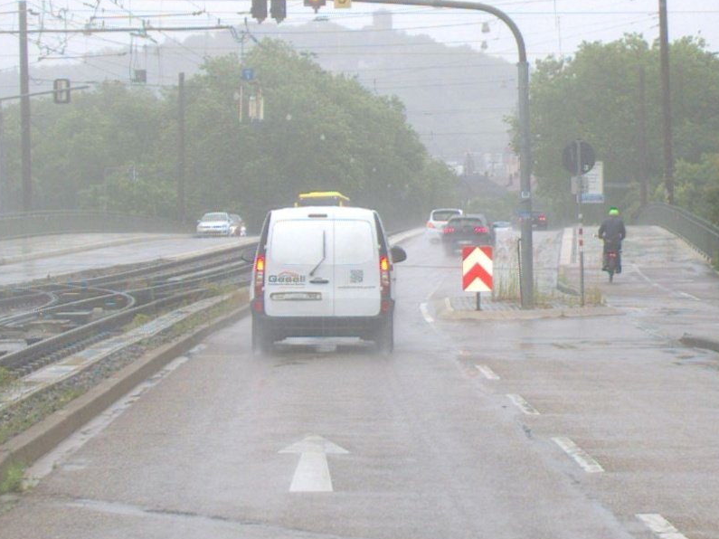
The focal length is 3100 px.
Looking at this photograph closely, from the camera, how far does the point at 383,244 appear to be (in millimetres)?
36894

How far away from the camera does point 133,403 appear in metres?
26.0

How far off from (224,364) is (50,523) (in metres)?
17.0

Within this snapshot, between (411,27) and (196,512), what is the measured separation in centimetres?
3595

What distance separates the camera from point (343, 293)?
3677 centimetres

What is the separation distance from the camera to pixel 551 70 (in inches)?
2125

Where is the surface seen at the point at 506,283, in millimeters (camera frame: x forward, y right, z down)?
(52188, 2468, 236)

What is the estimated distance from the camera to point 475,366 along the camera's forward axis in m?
52.2

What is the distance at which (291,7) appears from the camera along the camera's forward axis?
53.7 meters

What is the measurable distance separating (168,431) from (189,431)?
0.52 feet

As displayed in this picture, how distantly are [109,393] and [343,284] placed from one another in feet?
38.1

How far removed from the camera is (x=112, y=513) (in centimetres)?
1662

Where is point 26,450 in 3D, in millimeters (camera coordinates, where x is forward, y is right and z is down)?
(18702, -2005, 1087)

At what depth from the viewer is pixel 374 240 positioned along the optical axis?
36947 mm

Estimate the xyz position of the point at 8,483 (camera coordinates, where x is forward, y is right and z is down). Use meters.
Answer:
(17.15, -1.94, 1.18)

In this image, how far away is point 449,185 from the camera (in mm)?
52184
